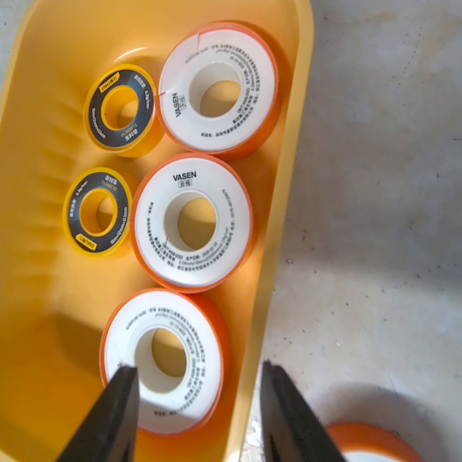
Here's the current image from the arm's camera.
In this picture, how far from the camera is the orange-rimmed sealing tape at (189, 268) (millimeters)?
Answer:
Depth: 174 mm.
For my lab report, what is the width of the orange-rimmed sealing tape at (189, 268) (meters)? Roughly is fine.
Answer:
0.07 m
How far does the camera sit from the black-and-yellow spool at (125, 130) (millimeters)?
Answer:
207 mm from the camera.
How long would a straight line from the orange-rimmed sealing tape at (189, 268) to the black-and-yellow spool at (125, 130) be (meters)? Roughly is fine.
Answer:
Best guess: 0.09 m.
